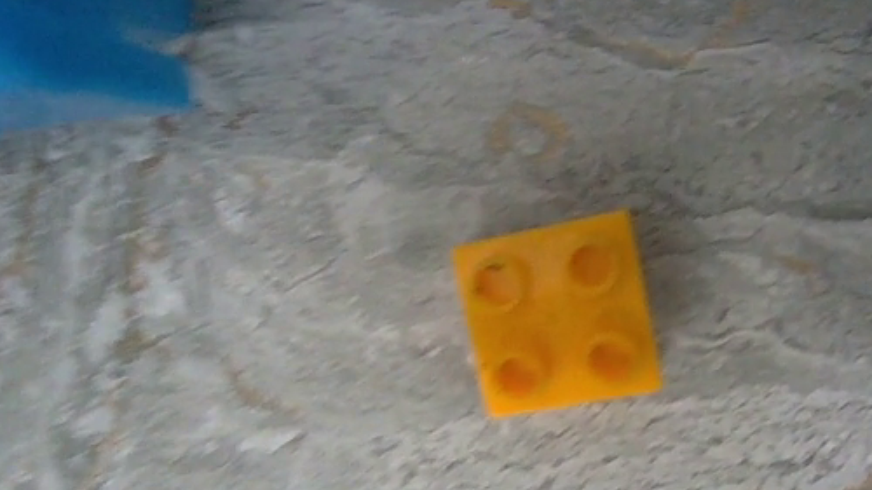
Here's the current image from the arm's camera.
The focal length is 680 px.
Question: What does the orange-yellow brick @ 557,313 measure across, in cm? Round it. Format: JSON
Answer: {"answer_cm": 3}

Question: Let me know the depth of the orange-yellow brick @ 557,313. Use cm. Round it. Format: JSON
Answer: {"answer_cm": 12}

